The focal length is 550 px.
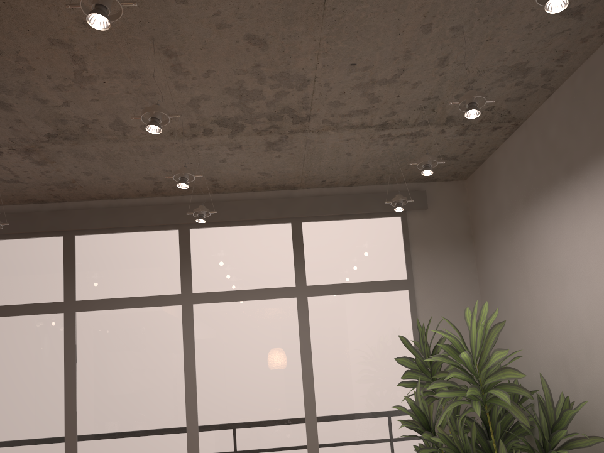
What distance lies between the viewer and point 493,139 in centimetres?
436

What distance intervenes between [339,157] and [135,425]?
282 centimetres

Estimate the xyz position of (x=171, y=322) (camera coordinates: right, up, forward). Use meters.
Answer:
(-1.15, -0.84, 4.83)

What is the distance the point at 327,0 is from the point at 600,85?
1.65 meters

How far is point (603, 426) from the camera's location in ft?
10.4

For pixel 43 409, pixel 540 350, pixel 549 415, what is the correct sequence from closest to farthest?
1. pixel 549 415
2. pixel 540 350
3. pixel 43 409

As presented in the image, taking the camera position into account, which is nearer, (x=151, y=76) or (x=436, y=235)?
(x=151, y=76)

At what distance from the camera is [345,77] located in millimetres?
3286

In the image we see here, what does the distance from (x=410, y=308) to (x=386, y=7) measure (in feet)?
9.55

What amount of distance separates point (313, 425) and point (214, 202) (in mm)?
2161

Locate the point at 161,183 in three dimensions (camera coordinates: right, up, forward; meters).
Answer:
(-1.20, 0.36, 4.78)

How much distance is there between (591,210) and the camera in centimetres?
327

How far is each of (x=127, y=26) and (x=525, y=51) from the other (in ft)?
6.88

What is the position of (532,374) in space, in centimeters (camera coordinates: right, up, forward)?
(171, -110, 404)

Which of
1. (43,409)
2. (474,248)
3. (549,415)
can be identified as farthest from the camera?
(474,248)

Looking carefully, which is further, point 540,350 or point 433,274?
point 433,274

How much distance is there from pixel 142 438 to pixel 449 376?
2.79 m

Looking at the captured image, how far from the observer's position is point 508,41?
3.05m

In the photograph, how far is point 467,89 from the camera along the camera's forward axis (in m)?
3.54

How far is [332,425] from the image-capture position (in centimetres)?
467

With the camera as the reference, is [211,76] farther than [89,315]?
No

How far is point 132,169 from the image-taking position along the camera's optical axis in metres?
4.41

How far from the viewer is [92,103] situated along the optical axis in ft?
11.0
